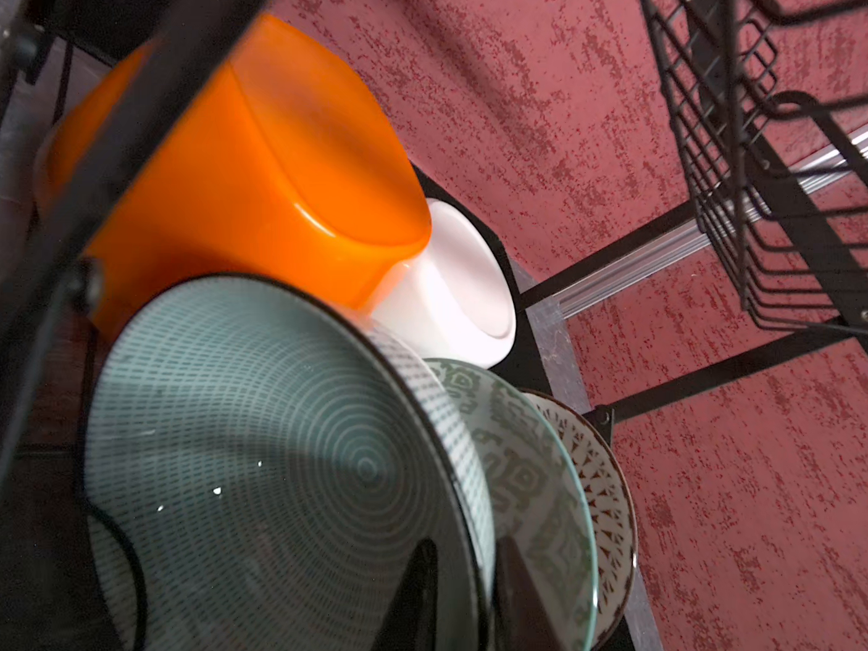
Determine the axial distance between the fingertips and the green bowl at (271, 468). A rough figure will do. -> 3 cm.
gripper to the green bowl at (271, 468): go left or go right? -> Left.
